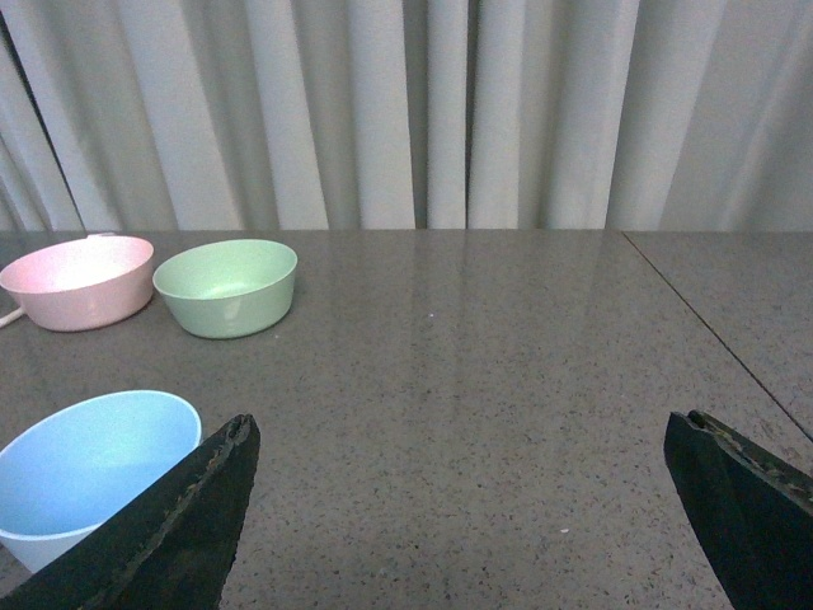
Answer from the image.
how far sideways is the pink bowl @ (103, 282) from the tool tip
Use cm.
25.7 to the left
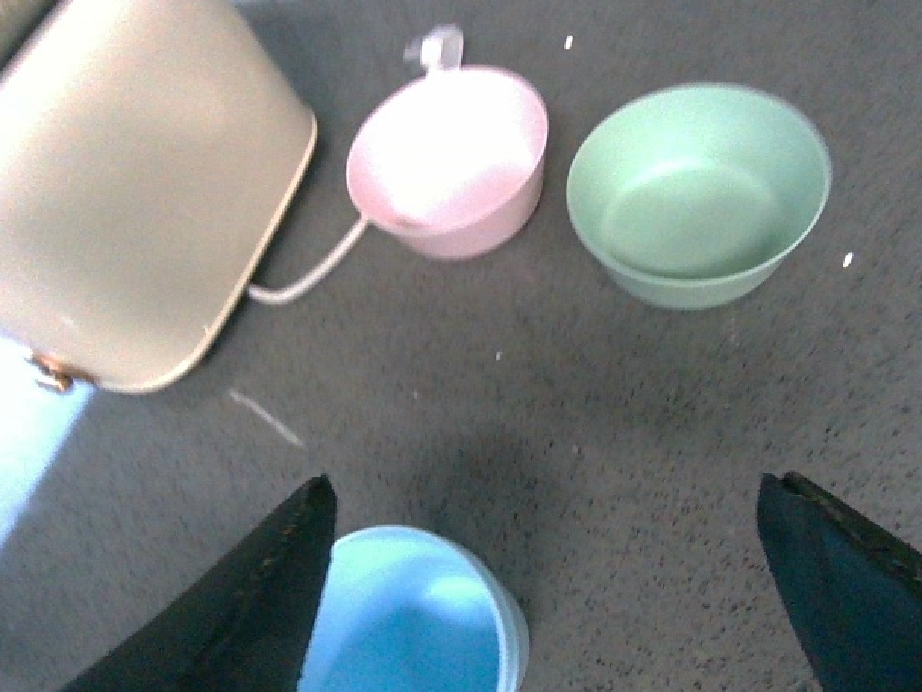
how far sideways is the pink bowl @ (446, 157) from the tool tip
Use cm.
3.0 to the left
